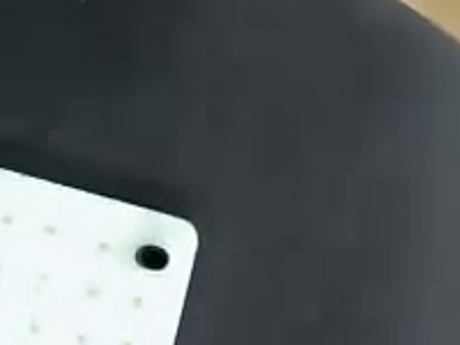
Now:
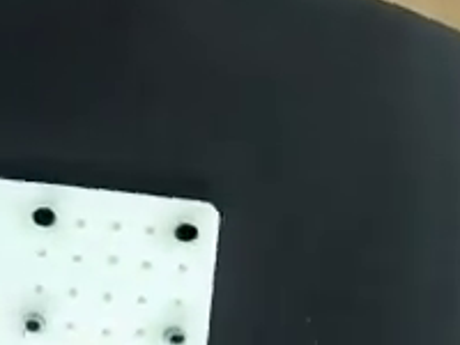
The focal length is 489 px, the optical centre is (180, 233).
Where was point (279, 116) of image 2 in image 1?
[289, 122]
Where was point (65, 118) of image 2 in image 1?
[13, 75]
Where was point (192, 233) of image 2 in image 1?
[158, 259]
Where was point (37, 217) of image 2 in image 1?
out of view
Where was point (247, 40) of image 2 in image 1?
[263, 21]
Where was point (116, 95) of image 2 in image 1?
[86, 56]
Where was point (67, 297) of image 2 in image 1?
out of view
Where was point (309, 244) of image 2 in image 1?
[303, 291]
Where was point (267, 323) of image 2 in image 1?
out of view
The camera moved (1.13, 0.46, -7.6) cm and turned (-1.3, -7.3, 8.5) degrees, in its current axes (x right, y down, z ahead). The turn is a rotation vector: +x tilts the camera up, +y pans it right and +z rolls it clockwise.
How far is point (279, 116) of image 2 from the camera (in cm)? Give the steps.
Same point in image 1: (289, 122)
Lens distortion: small
With the camera's turn undone = (289, 122) rotated by (1.3, 7.3, -8.5) degrees = (338, 86)
Shift in x = 338 - 279 = 59 px
Pixels from centre = 338 - 180 = 158 px
Depth = (focal length * move right - pixels from centre * move ahead) / shift = (489 * 1.13 - 158 * (-7.6)) / 59 = (552.57 - (-1200.8)) / 59 = 1753.37 / 59 = 29.7 cm
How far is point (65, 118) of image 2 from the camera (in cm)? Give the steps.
Same point in image 1: (13, 75)
Lens distortion: too large to triangulate
Depth by eye ≈ 27.8 cm
